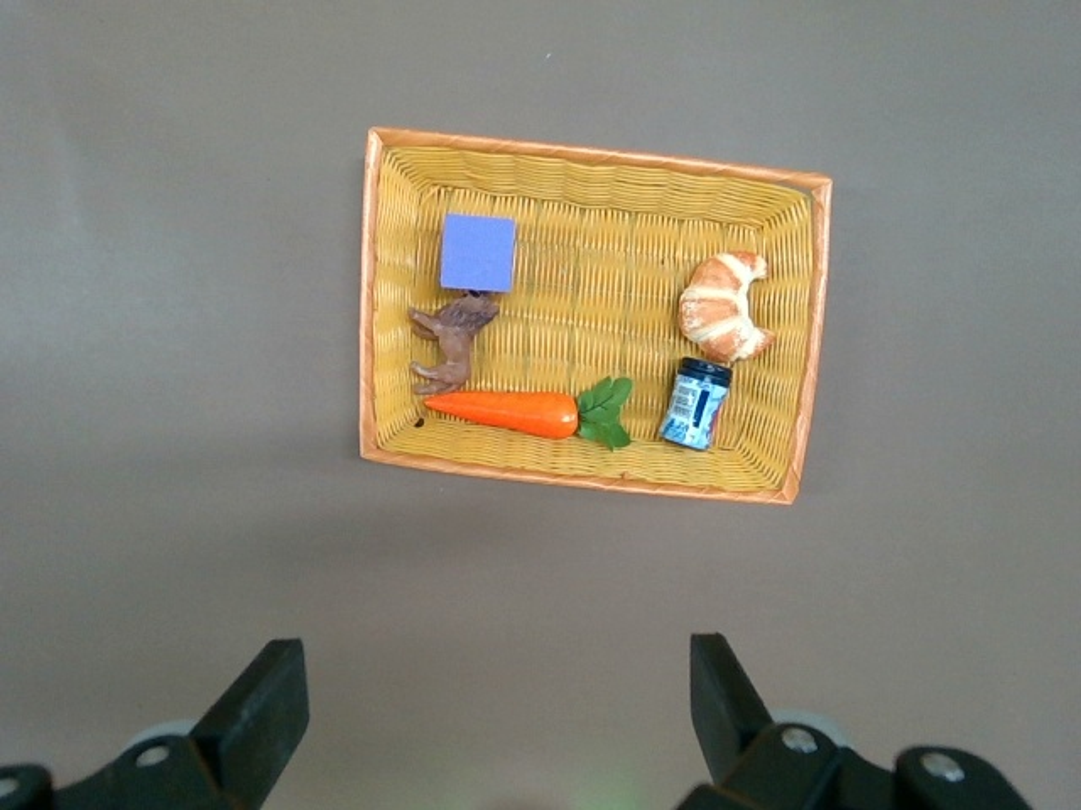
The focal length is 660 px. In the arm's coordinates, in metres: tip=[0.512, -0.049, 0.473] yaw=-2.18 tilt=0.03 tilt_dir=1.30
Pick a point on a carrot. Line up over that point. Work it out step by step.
Carrot: pixel (546, 414)
Spot straight below the gripper: (541, 412)
Gap right in the image ≈ 0.003 m
Gap up in the image ≈ -0.001 m
Image right, in the arm's axes = (cos(yaw), sin(yaw)) = (cos(-2.18), sin(-2.18)) = (-0.572, -0.820)
Image up, in the arm's axes = (-sin(yaw), cos(yaw)) = (0.820, -0.572)
Move = gap right · image right + gap up · image up = 0.003 · (-0.572, -0.820) + (-0.001) · (0.820, -0.572) = (-0.003, -0.002) m
Target = tip + move = (0.512, -0.049) + (-0.003, -0.002) = (0.509, -0.051) m
Distance to move = √((-0.003)² + (-0.002)²) = 0.004 m
Lined up before moving (within 0.02 m)? 0.004 < 0.02, so yes
